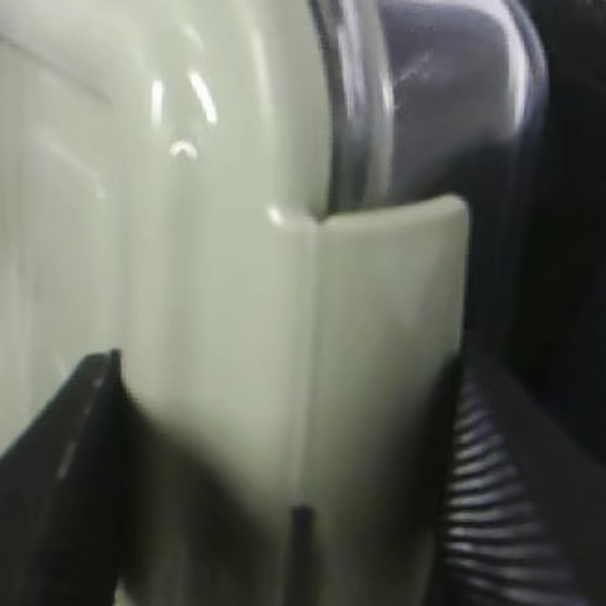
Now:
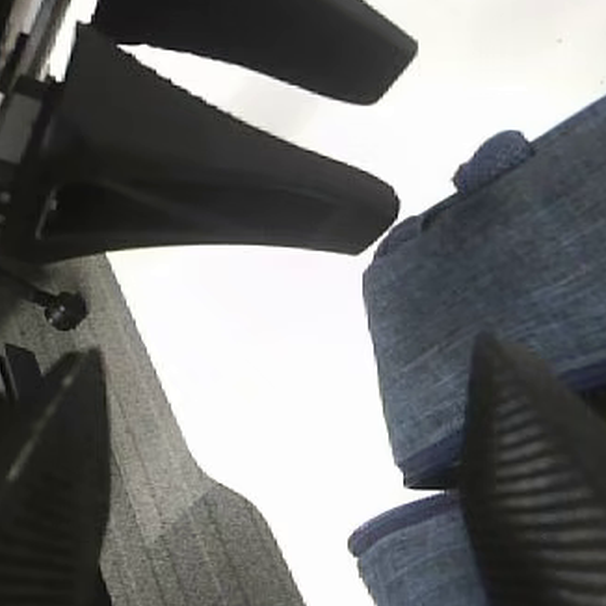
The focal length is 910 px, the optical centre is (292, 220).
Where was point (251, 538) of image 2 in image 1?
out of view
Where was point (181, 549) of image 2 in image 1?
out of view
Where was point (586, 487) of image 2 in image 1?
on the gripper
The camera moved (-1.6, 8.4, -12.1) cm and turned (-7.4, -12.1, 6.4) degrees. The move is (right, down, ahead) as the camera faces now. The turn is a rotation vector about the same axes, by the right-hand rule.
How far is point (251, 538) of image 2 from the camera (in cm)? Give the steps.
Match in image 1: out of view, so can't triangulate
Estimated depth ≈ 141.5 cm
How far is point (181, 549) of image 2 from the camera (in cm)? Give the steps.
Match in image 1: out of view, so can't triangulate
Estimated depth ≈ 149.9 cm
